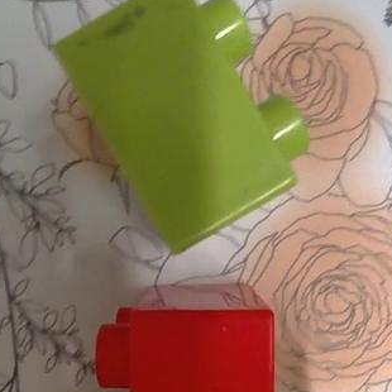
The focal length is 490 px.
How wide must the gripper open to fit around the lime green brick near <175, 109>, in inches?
~0.8 inches
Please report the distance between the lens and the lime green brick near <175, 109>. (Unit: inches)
~2.5 inches
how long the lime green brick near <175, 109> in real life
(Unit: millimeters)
~31 millimeters
